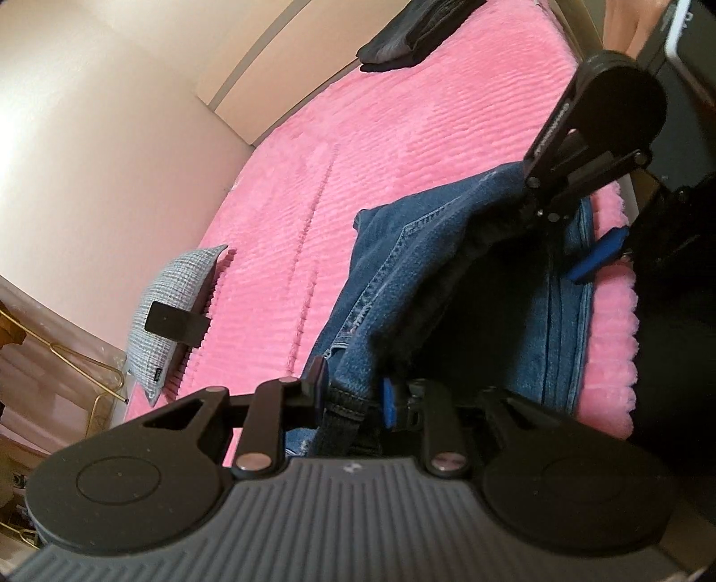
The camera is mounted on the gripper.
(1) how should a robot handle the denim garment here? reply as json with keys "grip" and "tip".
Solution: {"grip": "pinch the fabric firmly at an edge or seam", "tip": "lift and move slowly so it doesn't bunch up or drag the bedding"}
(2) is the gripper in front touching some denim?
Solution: yes, its jaws are closed around part of the denim.
(3) What's the camera-distance offset of the grey checked cushion @ (x=174, y=282) beyond the surface at (x=453, y=453)? Round it.
Solution: Around 68 centimetres.
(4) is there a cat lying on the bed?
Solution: no, there's no cat on the bed.
